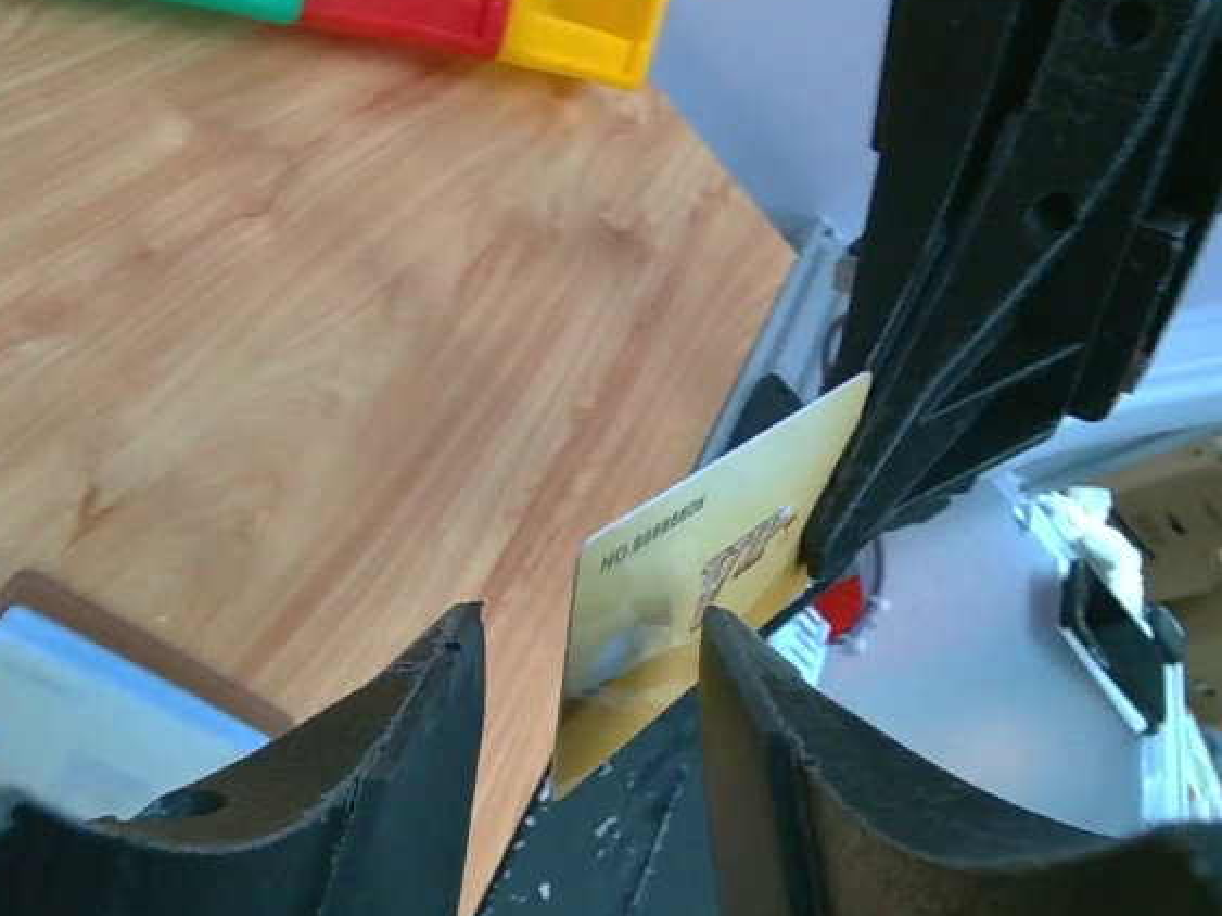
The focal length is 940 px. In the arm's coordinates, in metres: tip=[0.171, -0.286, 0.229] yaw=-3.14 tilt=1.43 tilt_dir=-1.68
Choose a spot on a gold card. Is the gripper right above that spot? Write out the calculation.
Gold card: pixel (699, 550)
Going straight down, the gripper lands at: (589, 625)
Gap right in the image ≈ 0.013 m
Gap up in the image ≈ 0.013 m
Image right, in the arm's axes = (cos(yaw), sin(yaw)) = (cos(-3.14), sin(-3.14)) = (-1.000, -0.002)
Image up, in the arm's axes = (-sin(yaw), cos(yaw)) = (0.002, -1.000)
Move = gap right × image right + gap up × image up = 0.013 × (-1.000, -0.002) + 0.013 × (0.002, -1.000) = (-0.013, -0.013) m
Target = tip + move = (0.171, -0.286) + (-0.013, -0.013) = (0.158, -0.299) m
Length of the move = √((-0.013)² + (-0.013)²) = 0.018 m
Lined up (within 0.02 m)? 0.018 < 0.02, so yes
